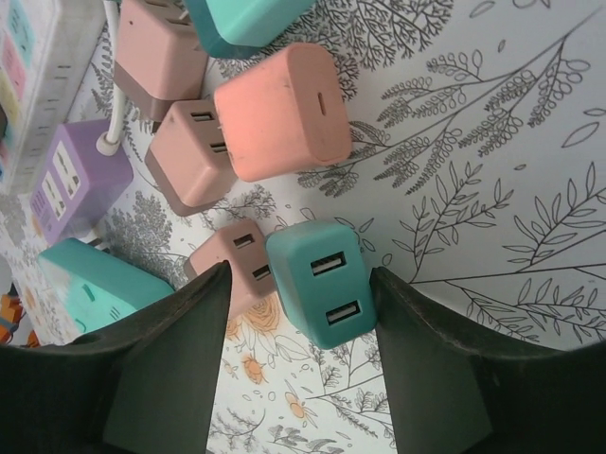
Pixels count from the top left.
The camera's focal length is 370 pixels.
Of the two, the purple socket near (x=71, y=181) and the teal plug near (x=322, y=285), the farther is the purple socket.
In camera coordinates, the point at (x=258, y=381) has a depth of 0.24 metres.
When the point at (x=155, y=21) and the point at (x=458, y=355) are compared by distance to the camera, the closer is the point at (x=458, y=355).
A string stretched from the purple socket near (x=71, y=181) to the teal plug near (x=322, y=285) would measure 0.22 metres.
